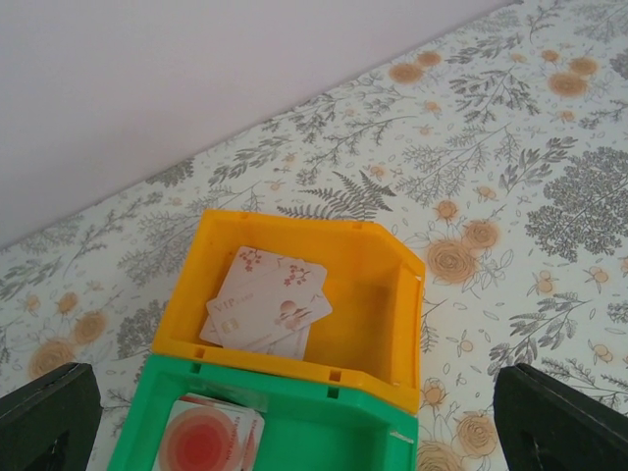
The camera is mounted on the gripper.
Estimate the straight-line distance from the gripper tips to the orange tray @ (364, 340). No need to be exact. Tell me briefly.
That's about 26 centimeters.
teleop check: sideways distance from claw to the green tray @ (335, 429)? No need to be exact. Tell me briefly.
Roughly 3 centimeters right for the green tray @ (335, 429).
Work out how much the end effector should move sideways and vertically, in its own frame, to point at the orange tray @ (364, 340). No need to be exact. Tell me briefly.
The gripper should go 6 centimeters right and 15 centimeters down.
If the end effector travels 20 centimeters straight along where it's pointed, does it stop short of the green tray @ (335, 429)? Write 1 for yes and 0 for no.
0
